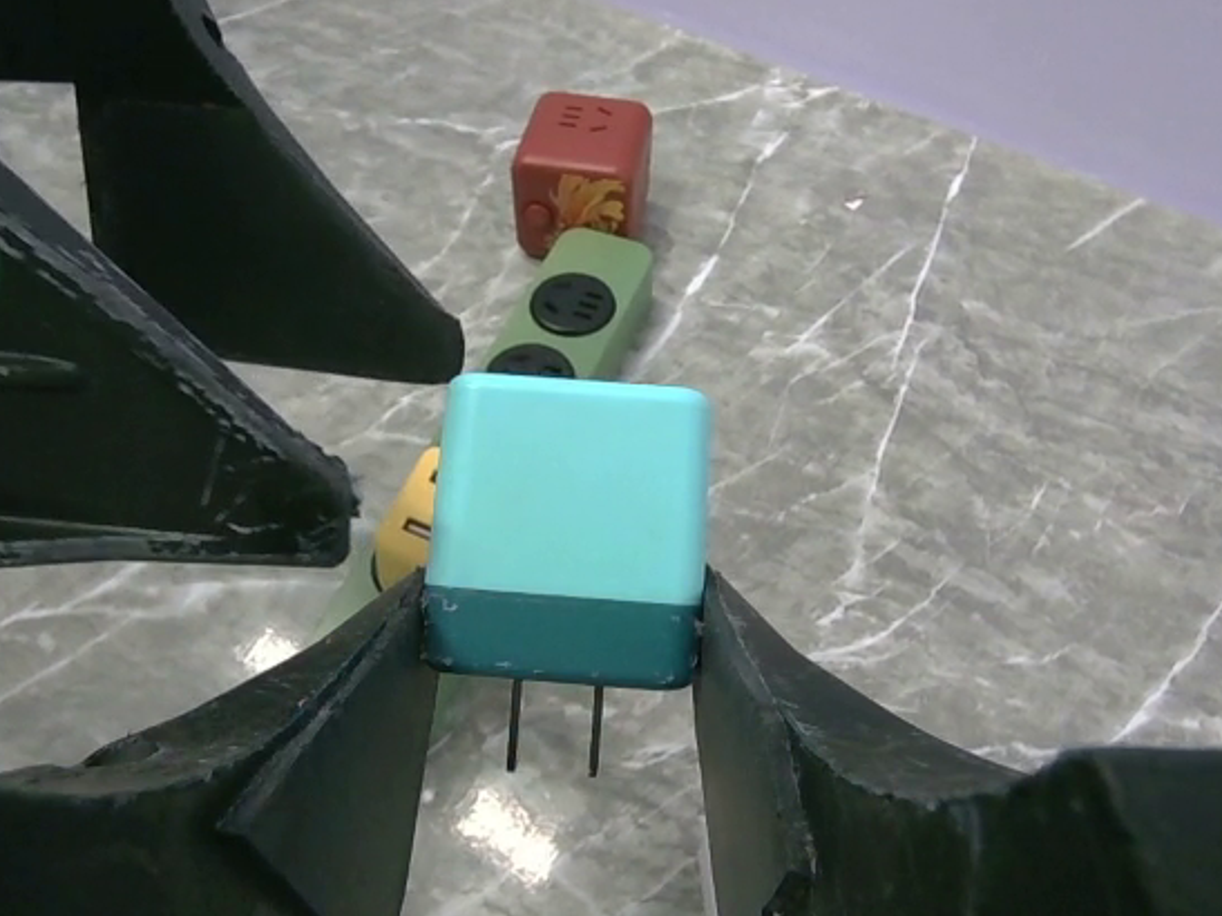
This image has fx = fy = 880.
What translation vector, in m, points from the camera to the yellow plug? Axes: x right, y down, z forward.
(-0.055, 0.013, 0.260)

